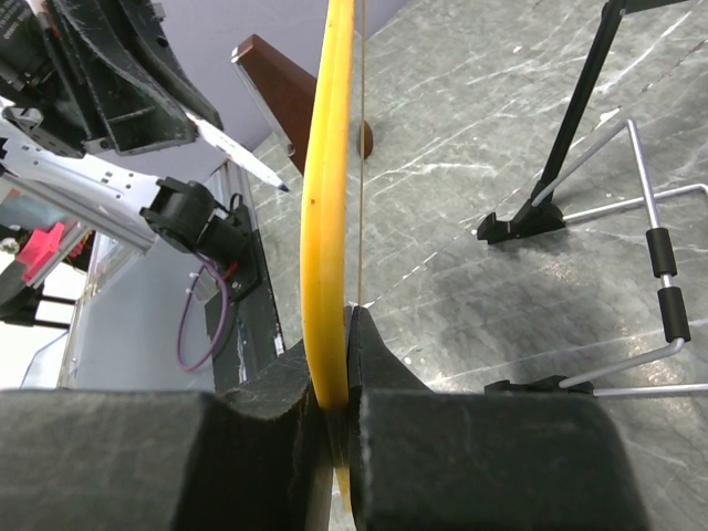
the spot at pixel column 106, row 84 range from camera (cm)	28.5
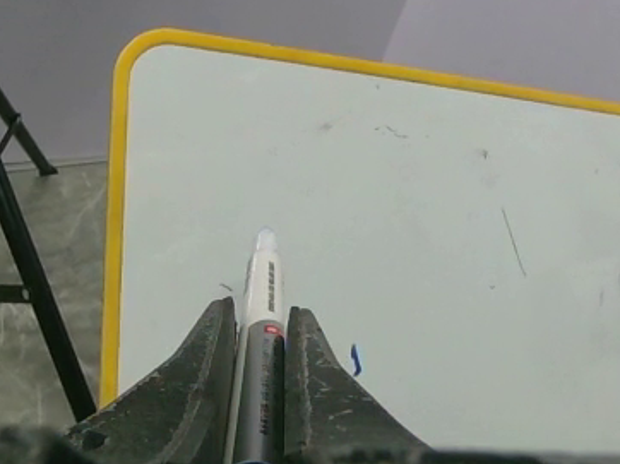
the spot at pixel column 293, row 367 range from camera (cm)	10.5
